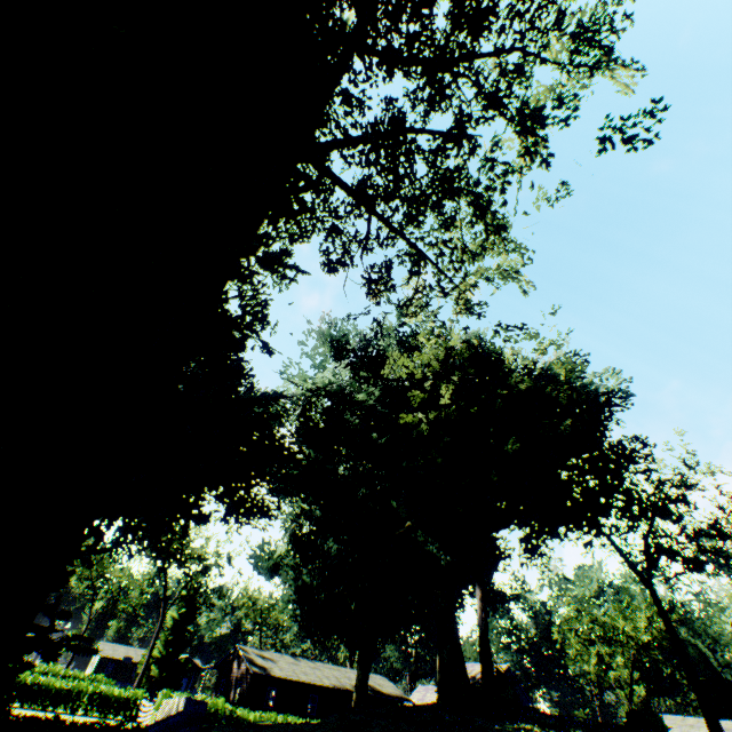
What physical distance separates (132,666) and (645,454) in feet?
323

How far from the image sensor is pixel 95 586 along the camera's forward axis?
218ft

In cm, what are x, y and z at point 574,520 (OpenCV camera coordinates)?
(1895, 1407, 3322)

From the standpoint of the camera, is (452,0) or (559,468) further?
(559,468)

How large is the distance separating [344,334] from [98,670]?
8794 cm

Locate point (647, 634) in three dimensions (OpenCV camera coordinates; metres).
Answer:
(42.46, 40.40, 55.12)

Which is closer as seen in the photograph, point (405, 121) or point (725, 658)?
point (405, 121)

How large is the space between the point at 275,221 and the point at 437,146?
4611 mm

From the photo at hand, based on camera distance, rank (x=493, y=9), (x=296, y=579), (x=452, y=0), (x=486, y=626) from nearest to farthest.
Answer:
(x=452, y=0), (x=493, y=9), (x=486, y=626), (x=296, y=579)

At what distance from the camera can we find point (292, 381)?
99.5 ft

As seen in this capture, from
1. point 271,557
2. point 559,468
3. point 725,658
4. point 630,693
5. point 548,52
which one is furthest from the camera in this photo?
point 725,658

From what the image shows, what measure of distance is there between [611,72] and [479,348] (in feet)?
86.2

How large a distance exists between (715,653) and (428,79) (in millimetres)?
102699

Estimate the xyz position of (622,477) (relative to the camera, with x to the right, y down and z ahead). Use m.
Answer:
(20.51, 8.91, 29.23)

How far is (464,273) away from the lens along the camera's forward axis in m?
8.66

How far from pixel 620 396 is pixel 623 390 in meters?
0.52

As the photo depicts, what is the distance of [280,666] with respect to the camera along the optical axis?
4009cm

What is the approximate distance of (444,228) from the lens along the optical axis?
36.0ft

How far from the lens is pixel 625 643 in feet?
178

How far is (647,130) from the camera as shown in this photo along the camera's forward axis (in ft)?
21.0

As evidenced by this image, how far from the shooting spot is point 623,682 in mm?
70688

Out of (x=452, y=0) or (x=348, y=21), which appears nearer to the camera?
(x=452, y=0)

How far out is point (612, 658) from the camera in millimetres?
79125
